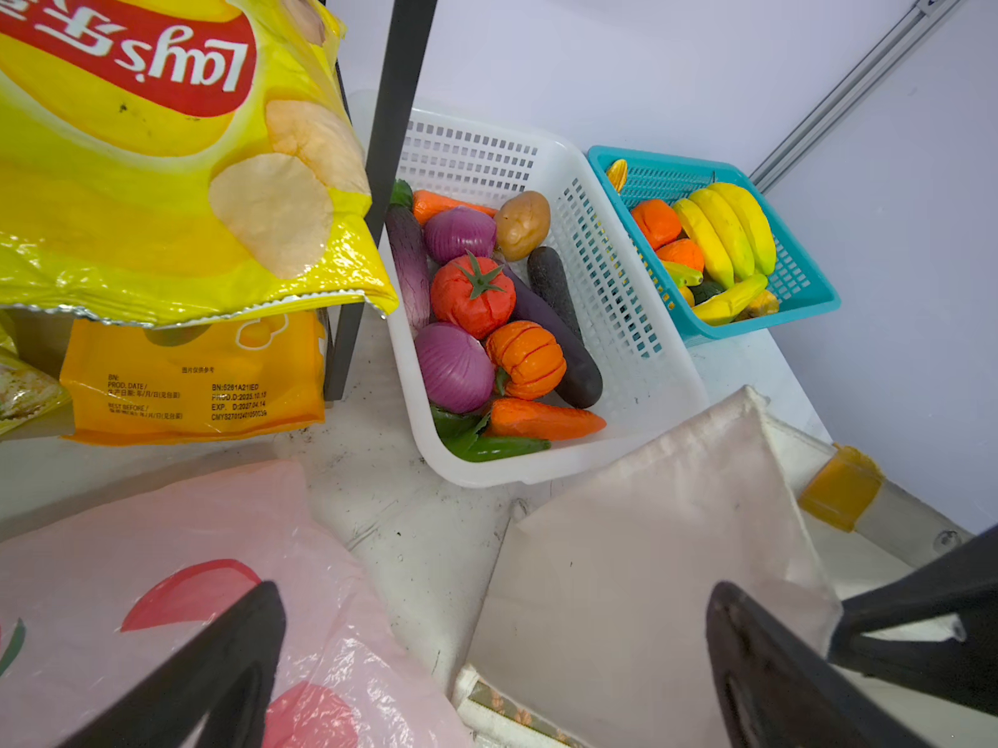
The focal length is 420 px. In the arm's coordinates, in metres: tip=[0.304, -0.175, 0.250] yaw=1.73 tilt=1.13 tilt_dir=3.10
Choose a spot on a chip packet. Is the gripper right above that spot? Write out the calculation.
Chip packet: at (106, 181)
Where the gripper would land: (370, 659)
Offset right in the picture: about -0.121 m
Offset up in the picture: about 0.104 m
Picture right, in the arm's axes = (cos(yaw), sin(yaw)) = (cos(1.73), sin(1.73)) = (-0.159, 0.987)
Picture up, in the arm's axes = (-sin(yaw), cos(yaw)) = (-0.987, -0.159)
Move = offset right * picture right + offset up * picture up = -0.121 * (-0.159, 0.987) + 0.104 * (-0.987, -0.159) = (-0.083, -0.136) m
New position = tip + move = (0.304, -0.175) + (-0.083, -0.136) = (0.221, -0.311) m
Distance to move = sqrt((-0.083)^2 + (-0.136)^2) = 0.159 m
Lined up (within 0.02 m)? 0.159 >= 0.02, so no
